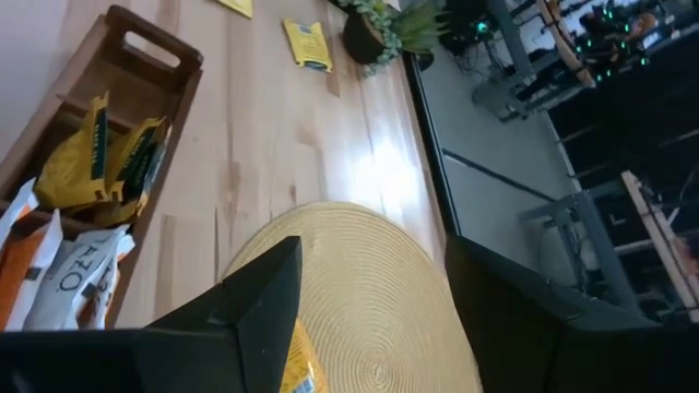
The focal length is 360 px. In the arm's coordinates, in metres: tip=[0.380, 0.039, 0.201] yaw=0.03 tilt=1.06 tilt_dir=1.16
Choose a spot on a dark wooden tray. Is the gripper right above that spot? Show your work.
Dark wooden tray: pixel (151, 86)
Where the gripper would land: (180, 344)
Gap right in the image ≈ -0.078 m
Gap up in the image ≈ 0.203 m
Image right, in the arm's axes = (cos(yaw), sin(yaw)) = (cos(0.03), sin(0.03)) = (1.000, 0.030)
Image up, in the arm's axes = (-sin(yaw), cos(yaw)) = (-0.030, 1.000)
Move = gap right * image right + gap up * image up = -0.078 * (1.000, 0.030) + 0.203 * (-0.030, 1.000) = (-0.084, 0.201) m
New position = tip + move = (0.380, 0.039) + (-0.084, 0.201) = (0.296, 0.240) m
Distance to move = sqrt((-0.084)^2 + 0.201^2) = 0.218 m
Lined up (within 0.02 m)? 0.218 >= 0.02, so no
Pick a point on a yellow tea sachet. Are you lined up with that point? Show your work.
Yellow tea sachet: pixel (69, 186)
Where the gripper would land: (180, 344)
Gap right in the image ≈ -0.094 m
Gap up in the image ≈ 0.067 m
Image right, in the arm's axes = (cos(yaw), sin(yaw)) = (cos(0.03), sin(0.03)) = (1.000, 0.030)
Image up, in the arm's axes = (-sin(yaw), cos(yaw)) = (-0.030, 1.000)
Move = gap right * image right + gap up * image up = -0.094 * (1.000, 0.030) + 0.067 * (-0.030, 1.000) = (-0.096, 0.064) m
New position = tip + move = (0.380, 0.039) + (-0.096, 0.064) = (0.284, 0.103) m
Distance to move = sqrt((-0.096)^2 + 0.064^2) = 0.115 m
Lined up (within 0.02 m)? 0.115 >= 0.02, so no
